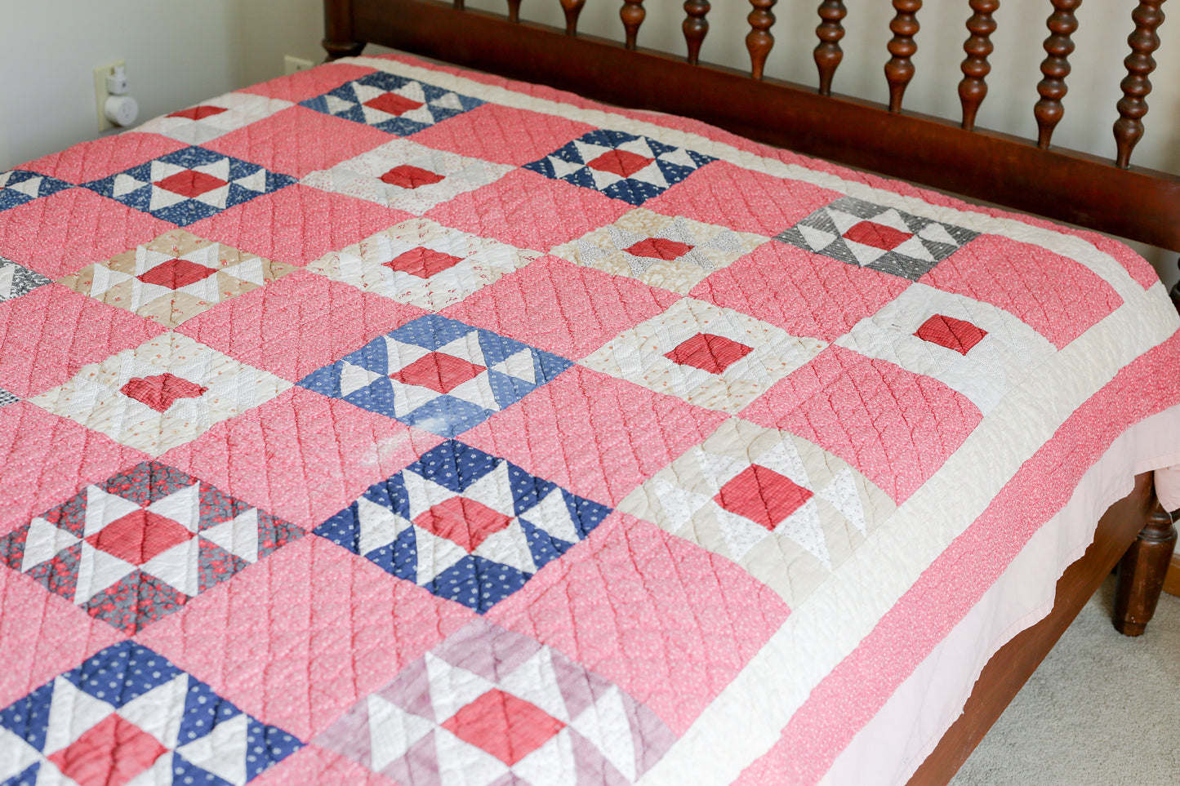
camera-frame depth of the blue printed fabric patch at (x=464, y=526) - 175 cm.
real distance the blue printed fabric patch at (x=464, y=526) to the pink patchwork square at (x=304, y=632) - 21 cm.
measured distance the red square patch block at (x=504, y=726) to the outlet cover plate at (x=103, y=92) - 200 cm.
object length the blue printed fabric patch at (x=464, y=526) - 29 cm.
